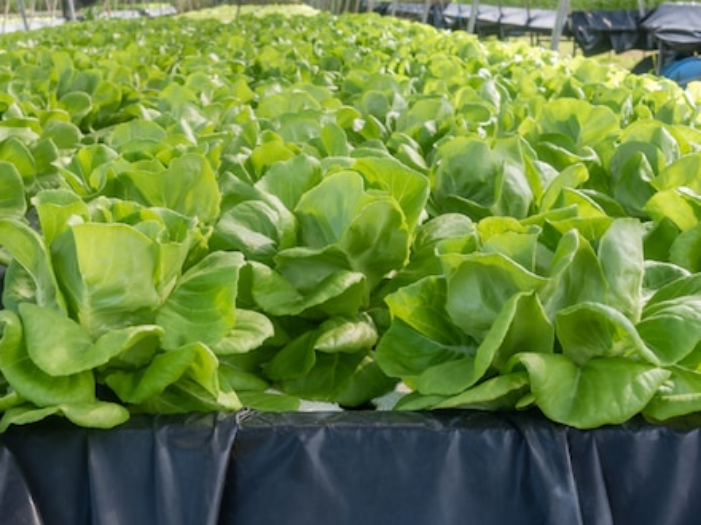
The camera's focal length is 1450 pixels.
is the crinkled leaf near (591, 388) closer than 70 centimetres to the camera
No.
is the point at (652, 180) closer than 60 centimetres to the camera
No.
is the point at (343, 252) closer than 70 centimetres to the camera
No.
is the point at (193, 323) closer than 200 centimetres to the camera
Yes.
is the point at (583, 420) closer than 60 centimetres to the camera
No.
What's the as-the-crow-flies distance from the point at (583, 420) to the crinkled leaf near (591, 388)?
Roughly 2.5 centimetres.
